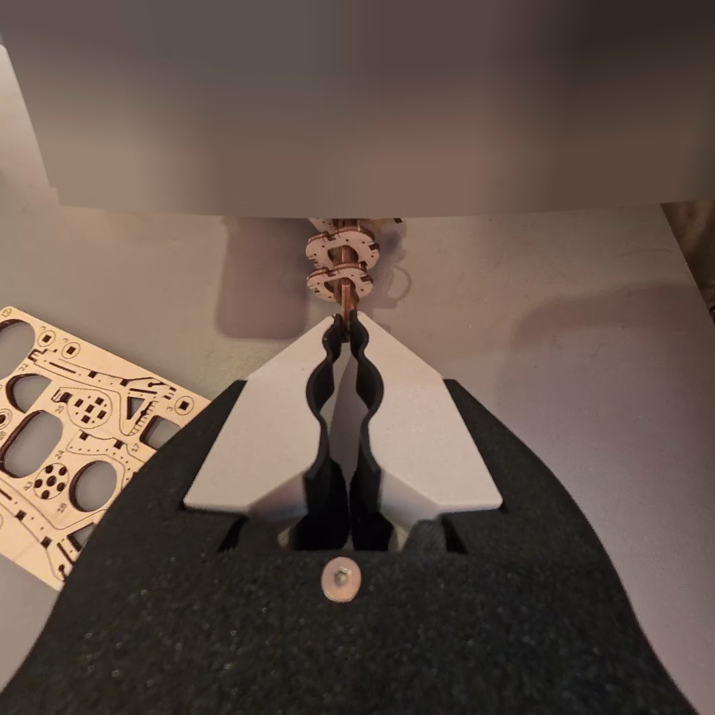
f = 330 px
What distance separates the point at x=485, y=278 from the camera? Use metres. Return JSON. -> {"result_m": 0.189}
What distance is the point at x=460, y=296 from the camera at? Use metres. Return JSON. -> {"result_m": 0.185}
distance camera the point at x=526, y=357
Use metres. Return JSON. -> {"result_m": 0.172}
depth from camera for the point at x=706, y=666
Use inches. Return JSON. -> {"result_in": 5.0}
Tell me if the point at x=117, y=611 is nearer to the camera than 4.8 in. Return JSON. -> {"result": true}
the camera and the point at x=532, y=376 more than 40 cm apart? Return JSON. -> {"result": false}
